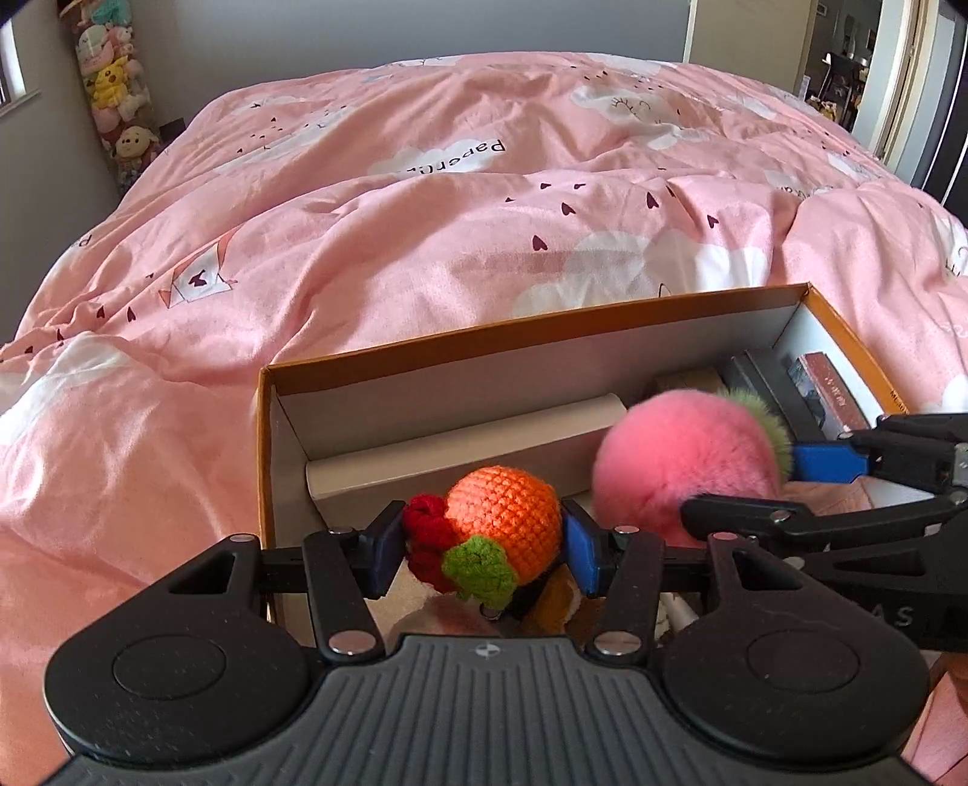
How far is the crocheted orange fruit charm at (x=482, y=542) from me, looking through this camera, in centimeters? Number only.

12.3

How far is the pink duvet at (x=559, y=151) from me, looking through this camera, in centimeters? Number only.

49.4

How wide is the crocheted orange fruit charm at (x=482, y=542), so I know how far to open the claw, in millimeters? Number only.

46

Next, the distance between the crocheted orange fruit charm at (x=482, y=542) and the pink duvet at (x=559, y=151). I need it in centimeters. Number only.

52.0

